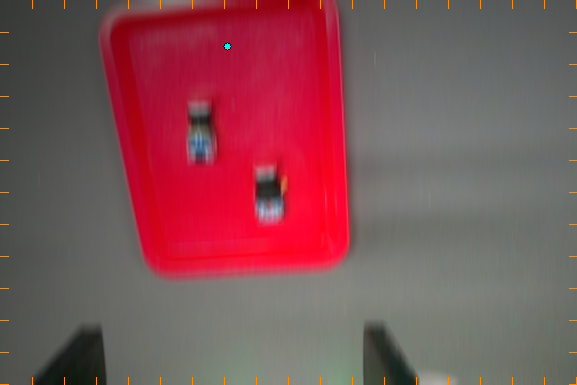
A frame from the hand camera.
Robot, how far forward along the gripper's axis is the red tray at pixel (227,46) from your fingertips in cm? 36.4 cm along the approach axis.
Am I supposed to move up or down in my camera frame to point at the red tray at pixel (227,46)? In the picture, up.
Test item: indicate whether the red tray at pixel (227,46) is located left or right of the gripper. The red tray at pixel (227,46)? left.
